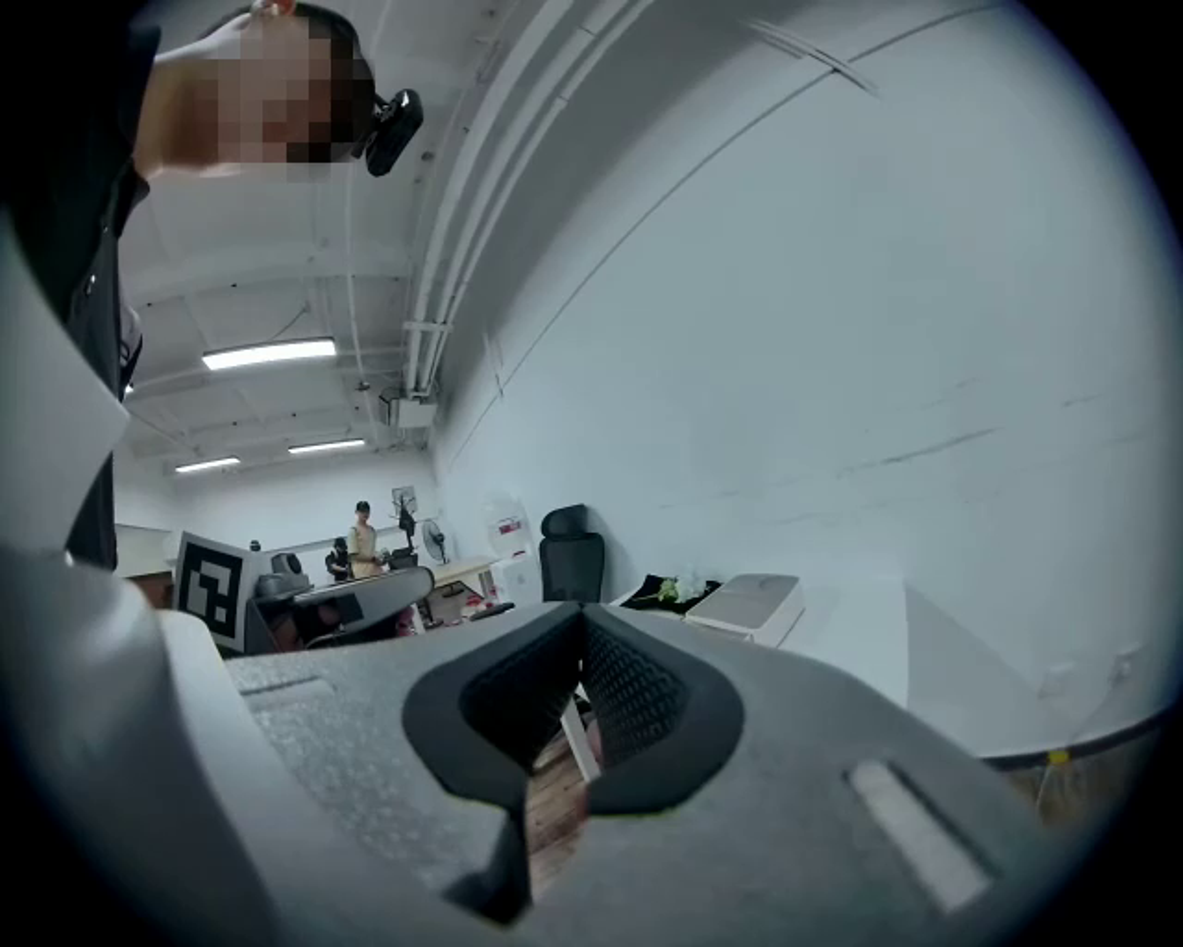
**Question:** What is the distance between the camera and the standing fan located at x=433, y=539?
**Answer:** Looks like 442.7 centimetres.

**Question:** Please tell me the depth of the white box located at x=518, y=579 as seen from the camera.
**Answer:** Close to 184.4 centimetres.

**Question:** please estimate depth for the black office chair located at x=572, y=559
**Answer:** It's roughly 136.9 centimetres from the lens.

